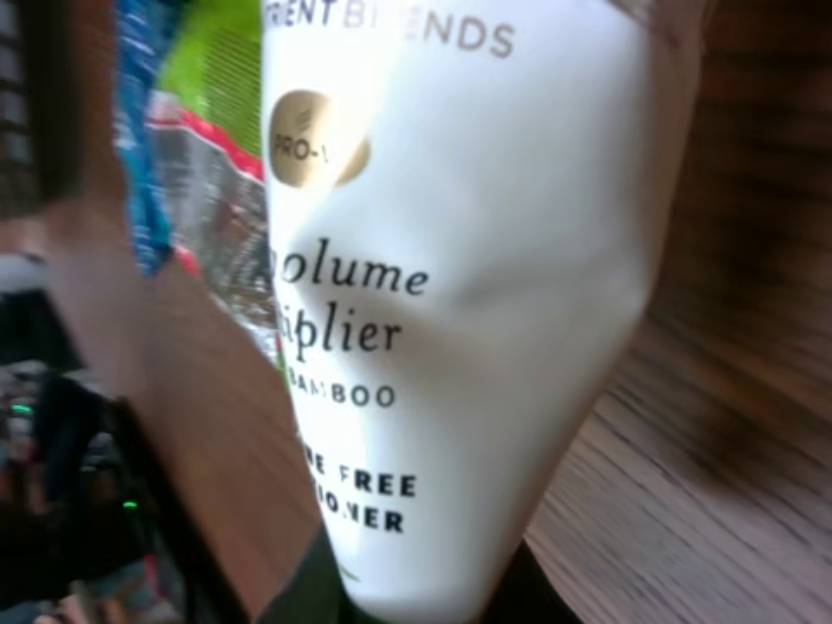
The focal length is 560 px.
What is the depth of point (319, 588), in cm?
6.1
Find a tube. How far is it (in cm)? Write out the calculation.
Location: (477, 120)
Endpoints: (278, 312), (642, 312)
Apparent size = 642 − 278 = 364 px
True size ≈ 4.2 cm
Depth = focal length × true size / apparent size = 560 × 4.2 / 364 = 6.5 cm
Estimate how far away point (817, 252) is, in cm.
11.1
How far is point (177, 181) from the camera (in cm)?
25.6
